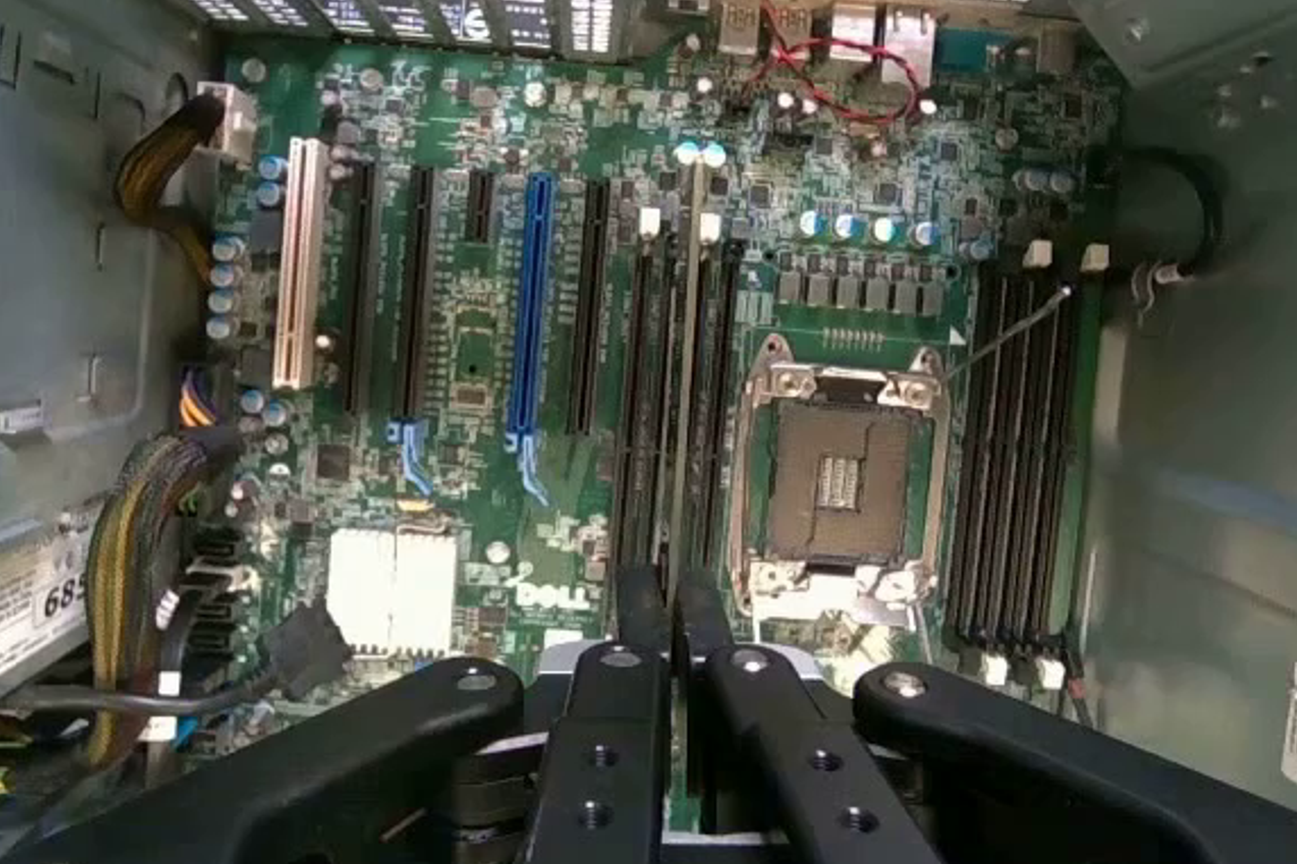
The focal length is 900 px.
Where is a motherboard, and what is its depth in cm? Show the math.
Pixel: (558, 323)
Edge pixels: (232, 393), (1091, 370)
Size in the image = sqrt((1091 - 232)**2 + (393 - 370)**2) = 859 px
True size ~ 31.4 cm
Depth = focal length * true size / size in the image = 900 * 31.4 / 859 = 32.9 cm
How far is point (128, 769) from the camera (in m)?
0.28
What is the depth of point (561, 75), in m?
0.32
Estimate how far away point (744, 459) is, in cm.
32.5
